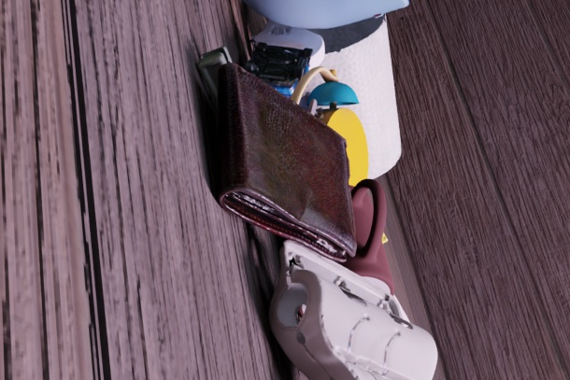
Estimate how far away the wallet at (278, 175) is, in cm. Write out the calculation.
Opposite edges: (222, 66), (352, 257)
Actual size ~ 15.0 cm
Size in the image = sqrt((352 - 222)**2 + (257 - 66)**2) = 231 px
Focal length ~ 860 px
Depth = focal length * actual size / size in the image = 860 * 15.0 / 231 = 55.8 cm
